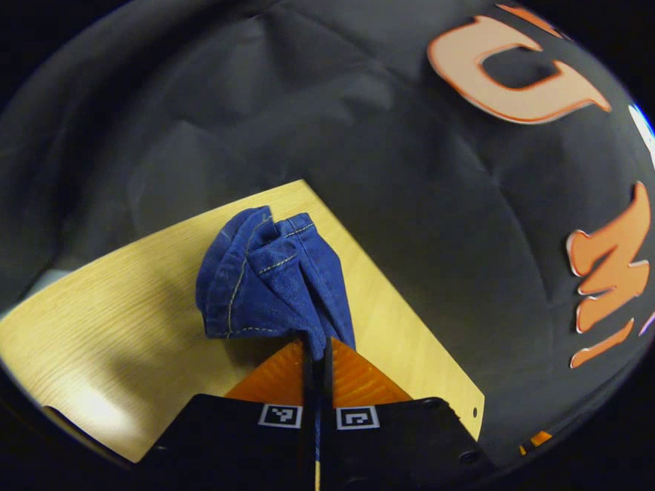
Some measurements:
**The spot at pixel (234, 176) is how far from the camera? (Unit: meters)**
0.568 meters.

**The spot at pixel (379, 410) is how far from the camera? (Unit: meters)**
0.060 meters.

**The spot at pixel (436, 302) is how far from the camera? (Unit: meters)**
0.507 meters.

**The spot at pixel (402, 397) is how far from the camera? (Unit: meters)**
0.073 meters.

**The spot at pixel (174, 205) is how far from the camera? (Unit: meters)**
0.616 meters.

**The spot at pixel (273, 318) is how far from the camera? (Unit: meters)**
0.136 meters.

